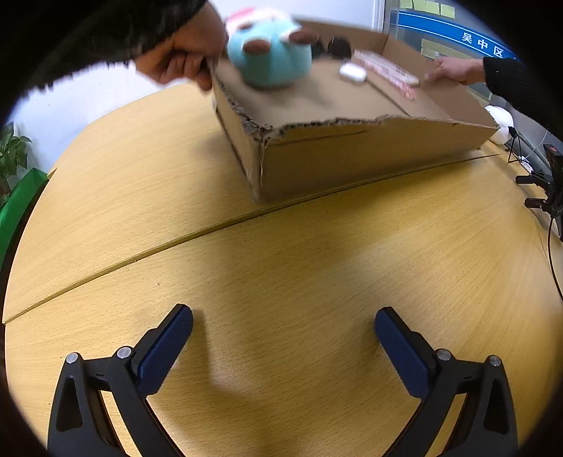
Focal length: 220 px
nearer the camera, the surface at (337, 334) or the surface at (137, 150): The surface at (337, 334)
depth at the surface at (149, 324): 0.115 meters
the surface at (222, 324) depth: 0.119 meters
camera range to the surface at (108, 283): 0.129 meters
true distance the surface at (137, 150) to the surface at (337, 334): 0.336 meters
